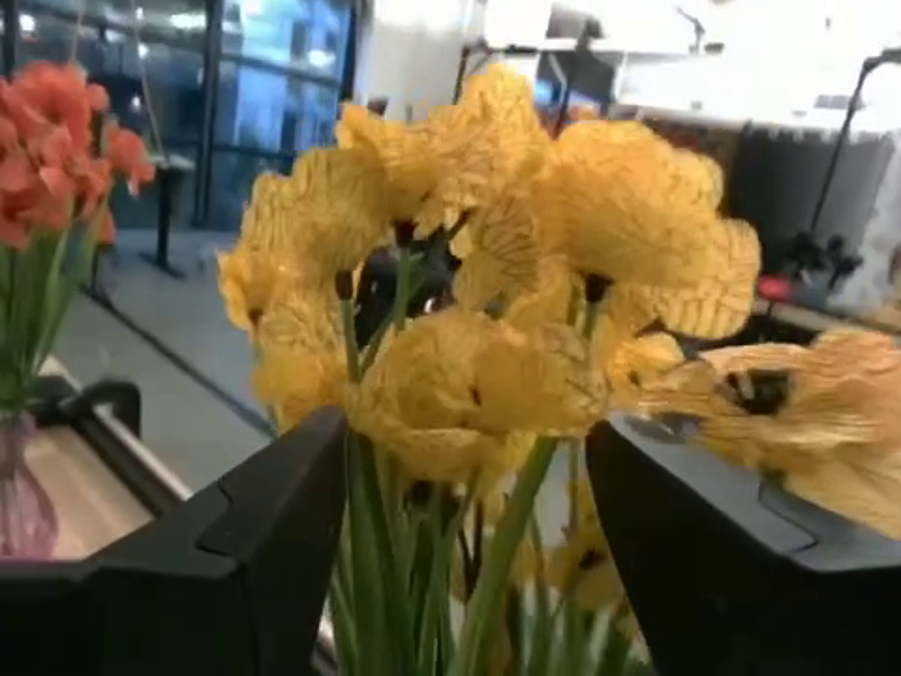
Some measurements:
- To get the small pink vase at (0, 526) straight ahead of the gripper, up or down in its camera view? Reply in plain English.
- Go down.
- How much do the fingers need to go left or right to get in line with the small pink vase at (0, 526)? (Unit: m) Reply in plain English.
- About 0.274 m to the left, I think.
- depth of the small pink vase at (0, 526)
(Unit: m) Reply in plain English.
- Around 0.372 m.
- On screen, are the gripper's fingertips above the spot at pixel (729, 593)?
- Yes.
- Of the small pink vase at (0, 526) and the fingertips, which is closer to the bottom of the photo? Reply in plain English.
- The small pink vase at (0, 526) is nearer the bottom of the photo than the fingertips.
